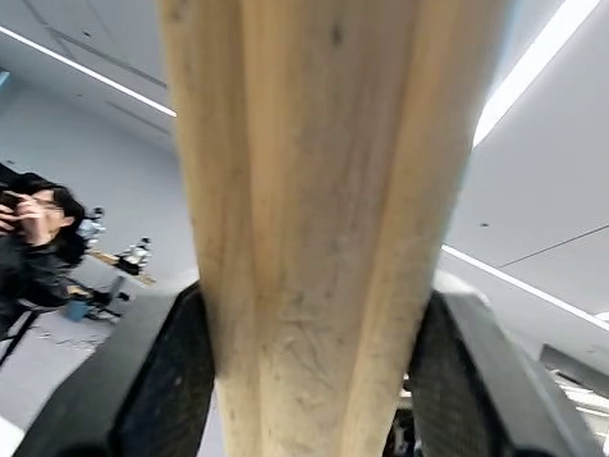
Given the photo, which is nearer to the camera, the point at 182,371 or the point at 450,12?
the point at 450,12

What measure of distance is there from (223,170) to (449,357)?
4.8 centimetres

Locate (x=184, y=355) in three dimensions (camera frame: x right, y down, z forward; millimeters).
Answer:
(-22, 23, 70)

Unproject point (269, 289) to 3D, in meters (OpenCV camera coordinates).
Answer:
(-0.006, 0.011, 0.070)

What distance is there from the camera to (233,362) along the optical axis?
83 mm

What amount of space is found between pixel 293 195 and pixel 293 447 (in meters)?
0.07

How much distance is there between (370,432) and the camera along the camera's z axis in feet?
0.30

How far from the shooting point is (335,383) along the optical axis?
8.1cm

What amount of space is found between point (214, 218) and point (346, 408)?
5.3 cm

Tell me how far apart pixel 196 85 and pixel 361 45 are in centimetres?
2.4

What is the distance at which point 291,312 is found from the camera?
0.07 m

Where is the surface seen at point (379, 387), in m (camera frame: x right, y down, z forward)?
(0.016, 0.034, 0.082)

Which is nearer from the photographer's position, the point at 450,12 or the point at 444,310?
the point at 450,12

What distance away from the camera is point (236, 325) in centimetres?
7.7

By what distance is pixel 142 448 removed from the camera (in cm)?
5.6

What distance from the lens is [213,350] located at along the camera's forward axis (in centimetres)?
8.2

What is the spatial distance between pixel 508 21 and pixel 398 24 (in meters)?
0.01

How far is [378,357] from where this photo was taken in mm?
78

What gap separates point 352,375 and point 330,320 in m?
0.02

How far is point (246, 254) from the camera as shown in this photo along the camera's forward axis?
2.69 inches
